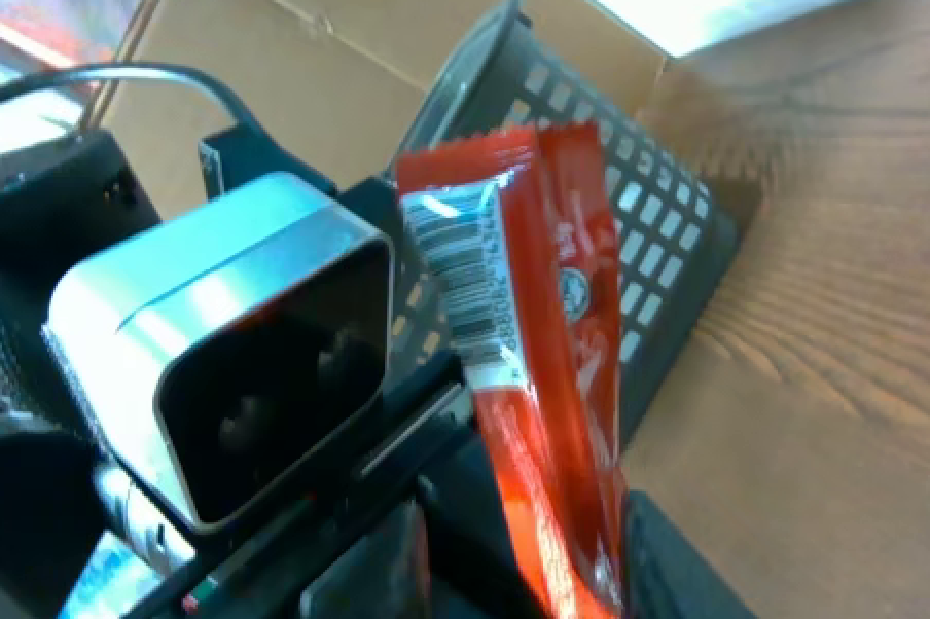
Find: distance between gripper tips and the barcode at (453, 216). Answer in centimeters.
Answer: 5.0 centimeters
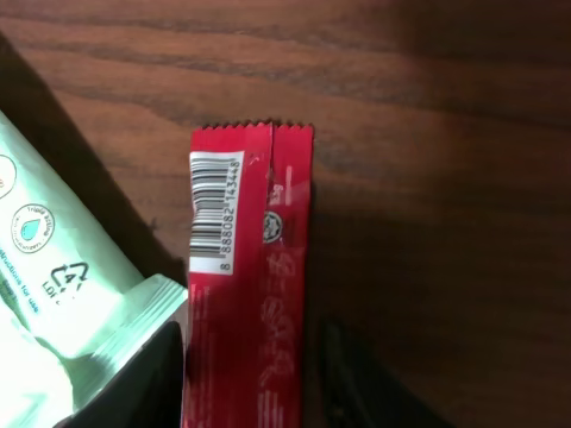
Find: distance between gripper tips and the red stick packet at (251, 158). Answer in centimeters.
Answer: 4.9 centimeters
